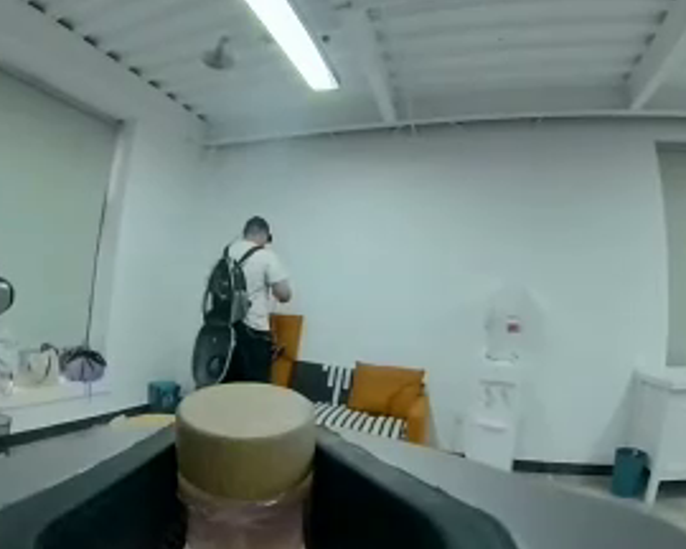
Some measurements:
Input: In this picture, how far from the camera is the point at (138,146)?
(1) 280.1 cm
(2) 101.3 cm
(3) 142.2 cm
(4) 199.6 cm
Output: (1)
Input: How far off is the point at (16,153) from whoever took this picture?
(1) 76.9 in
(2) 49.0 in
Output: (1)
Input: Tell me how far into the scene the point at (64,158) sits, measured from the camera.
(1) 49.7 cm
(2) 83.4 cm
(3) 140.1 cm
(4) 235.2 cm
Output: (4)
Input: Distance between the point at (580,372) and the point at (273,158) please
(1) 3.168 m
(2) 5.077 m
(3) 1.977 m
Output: (1)
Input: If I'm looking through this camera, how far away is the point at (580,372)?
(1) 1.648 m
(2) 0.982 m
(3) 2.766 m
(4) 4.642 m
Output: (3)
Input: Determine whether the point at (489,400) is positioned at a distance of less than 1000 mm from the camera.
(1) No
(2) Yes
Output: (1)
